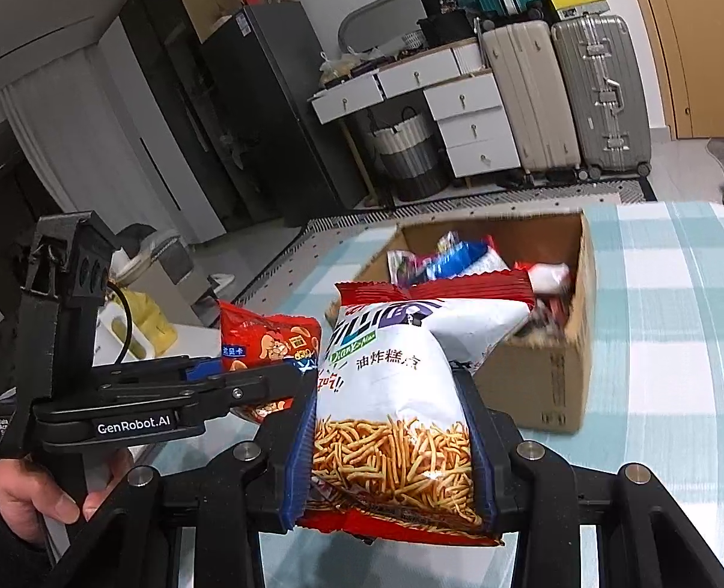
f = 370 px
**Question:** Give the depth of point (692, 411) relative to the camera. (Unit: feet) Answer in JSON.
**Answer:** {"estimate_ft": 0.6}

**Question:** What distance separates point (610, 227) from the camera, in feet? Answer in JSON.
**Answer:** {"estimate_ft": 1.3}

**Question:** For this photo, is point (552, 96) or point (157, 134) closer to the camera? Answer in JSON.
**Answer:** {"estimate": "point (552, 96)"}

**Question:** How far is point (462, 98) from where the picture was taken, in feet? Answer in JSON.
**Answer:** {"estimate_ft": 4.8}

